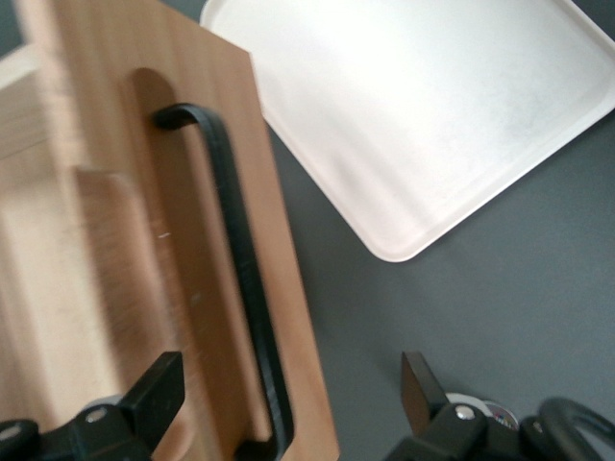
The camera sees the spot at pixel (480, 164) at a depth of 35.4 centimeters.
The distance between the camera and the spot at pixel (455, 316) comes out to 38.7 centimeters.
The estimated depth of the spot at pixel (173, 24) from the camera is 19.4 centimeters.
